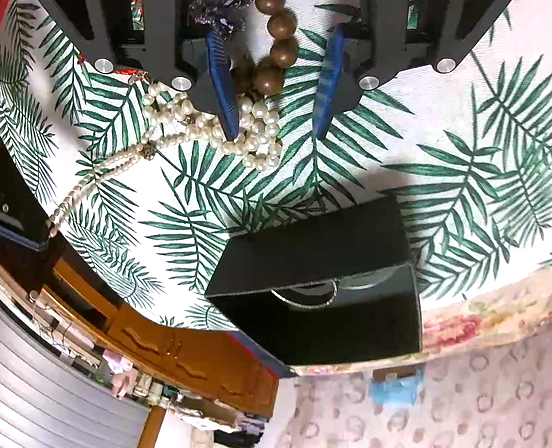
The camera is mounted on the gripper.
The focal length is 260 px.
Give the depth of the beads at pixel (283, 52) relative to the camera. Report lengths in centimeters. 10.1cm
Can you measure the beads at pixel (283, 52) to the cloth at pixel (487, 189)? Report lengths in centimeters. 15.4cm
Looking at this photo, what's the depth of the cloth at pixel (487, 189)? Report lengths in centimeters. 13.3cm
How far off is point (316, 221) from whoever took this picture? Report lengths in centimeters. 17.0cm
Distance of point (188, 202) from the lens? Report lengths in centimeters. 18.9cm
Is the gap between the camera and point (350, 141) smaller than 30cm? Yep
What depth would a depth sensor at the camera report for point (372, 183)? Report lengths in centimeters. 15.0cm
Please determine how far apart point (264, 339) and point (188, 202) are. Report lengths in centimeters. 12.9cm
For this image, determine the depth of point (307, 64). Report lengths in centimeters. 11.2cm
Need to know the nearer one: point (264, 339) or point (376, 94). Point (376, 94)
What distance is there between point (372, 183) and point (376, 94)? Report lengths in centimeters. 5.4cm
